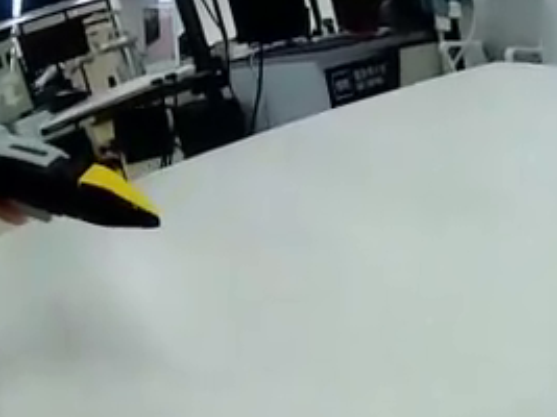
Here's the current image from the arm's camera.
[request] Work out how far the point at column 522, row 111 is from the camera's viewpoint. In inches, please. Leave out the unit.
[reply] 21.9
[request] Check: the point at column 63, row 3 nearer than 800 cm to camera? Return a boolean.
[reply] True
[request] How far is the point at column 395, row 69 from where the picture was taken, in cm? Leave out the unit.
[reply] 223.8
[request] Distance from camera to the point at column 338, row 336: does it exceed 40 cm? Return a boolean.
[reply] False
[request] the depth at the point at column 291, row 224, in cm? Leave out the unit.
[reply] 36.1
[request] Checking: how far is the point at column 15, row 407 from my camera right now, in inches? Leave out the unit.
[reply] 7.7
